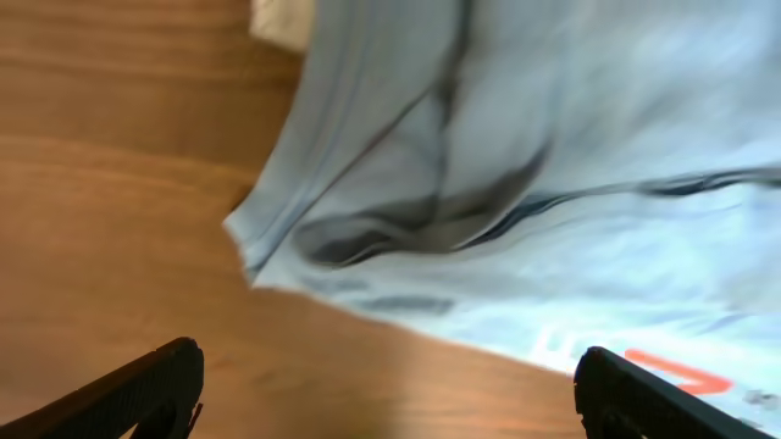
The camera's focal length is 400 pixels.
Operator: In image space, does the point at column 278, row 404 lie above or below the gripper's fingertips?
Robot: Below
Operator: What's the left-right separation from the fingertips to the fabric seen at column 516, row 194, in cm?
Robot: Right 5.3 cm
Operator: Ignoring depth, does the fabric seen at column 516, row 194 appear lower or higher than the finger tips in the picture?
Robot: Higher
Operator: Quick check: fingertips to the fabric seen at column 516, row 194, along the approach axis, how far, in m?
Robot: 0.083 m
